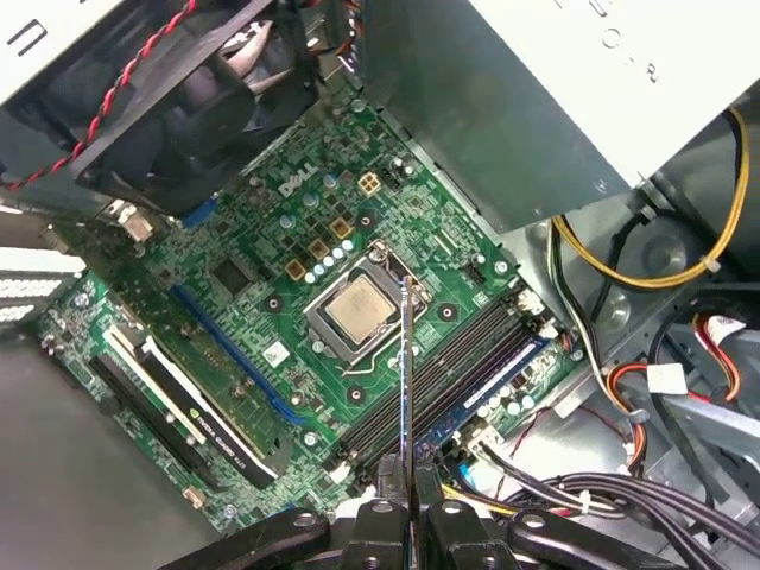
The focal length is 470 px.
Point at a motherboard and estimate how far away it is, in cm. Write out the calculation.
Pixel: (233, 337)
Opposite edges: (110, 415), (475, 226)
Size in the image = √((475 - 110)² + (415 - 226)²) = 411 px
True size ≈ 24.9 cm
Distance from the camera = focal length · true size / size in the image = 470 · 24.9 / 411 = 28.5 cm
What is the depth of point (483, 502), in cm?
24.4
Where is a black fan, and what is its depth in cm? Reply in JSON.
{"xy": [198, 113], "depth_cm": 17.2}
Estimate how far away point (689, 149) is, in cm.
25.7
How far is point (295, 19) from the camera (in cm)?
16.4
